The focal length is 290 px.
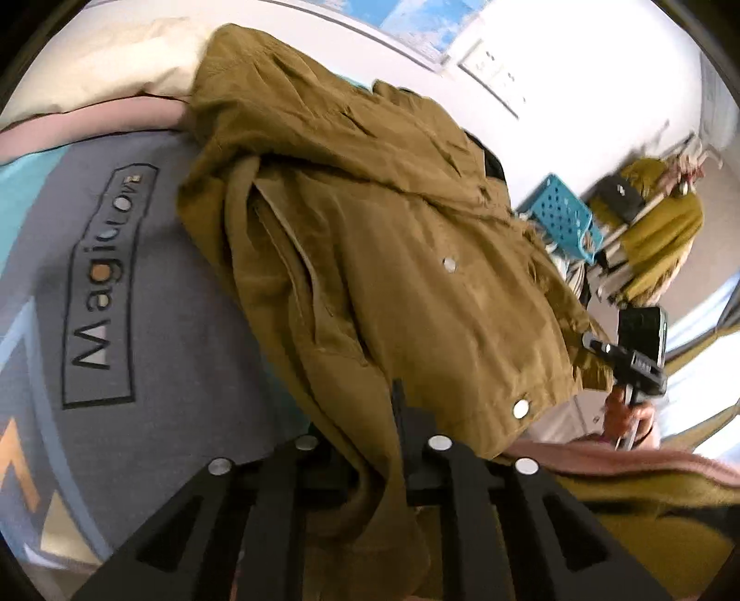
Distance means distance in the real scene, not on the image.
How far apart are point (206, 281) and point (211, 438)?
0.271ft

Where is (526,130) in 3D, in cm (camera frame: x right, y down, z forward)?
(41.3, -50.3, 55.0)

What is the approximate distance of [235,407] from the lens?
118mm

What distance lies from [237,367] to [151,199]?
12.8cm

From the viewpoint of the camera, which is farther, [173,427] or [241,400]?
[241,400]

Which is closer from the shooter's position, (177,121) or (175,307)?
(175,307)

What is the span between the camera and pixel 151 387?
99 millimetres

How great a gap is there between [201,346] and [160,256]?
0.060m

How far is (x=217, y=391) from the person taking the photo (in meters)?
0.117

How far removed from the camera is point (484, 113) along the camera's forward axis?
1.604 ft

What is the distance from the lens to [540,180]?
760 mm

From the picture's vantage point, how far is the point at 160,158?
5.72 inches

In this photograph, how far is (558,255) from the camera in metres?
0.850

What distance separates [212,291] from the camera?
0.448 feet

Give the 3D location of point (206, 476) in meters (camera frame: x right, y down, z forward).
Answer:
(-0.044, 0.042, 0.058)

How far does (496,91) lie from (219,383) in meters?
0.711

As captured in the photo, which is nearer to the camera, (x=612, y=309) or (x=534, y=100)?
(x=534, y=100)

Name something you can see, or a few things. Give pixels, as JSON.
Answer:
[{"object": "cream pillow", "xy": [116, 60]}, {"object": "bed", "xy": [93, 287]}]
